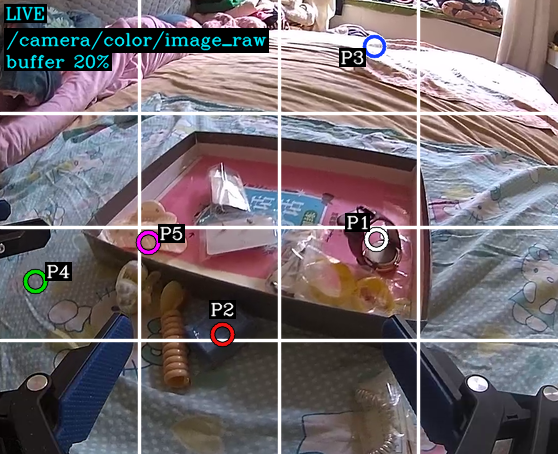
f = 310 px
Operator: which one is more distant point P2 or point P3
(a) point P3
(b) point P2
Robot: a
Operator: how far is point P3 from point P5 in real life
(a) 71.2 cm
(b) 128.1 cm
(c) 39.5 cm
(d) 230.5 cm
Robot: b
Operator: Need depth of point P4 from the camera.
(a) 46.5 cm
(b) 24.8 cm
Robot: b
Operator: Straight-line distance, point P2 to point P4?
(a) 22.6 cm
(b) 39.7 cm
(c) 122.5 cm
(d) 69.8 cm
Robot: a
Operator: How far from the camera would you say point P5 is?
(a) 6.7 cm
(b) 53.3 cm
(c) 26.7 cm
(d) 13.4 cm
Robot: c
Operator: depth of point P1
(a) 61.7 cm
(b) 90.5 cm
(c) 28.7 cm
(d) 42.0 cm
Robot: c
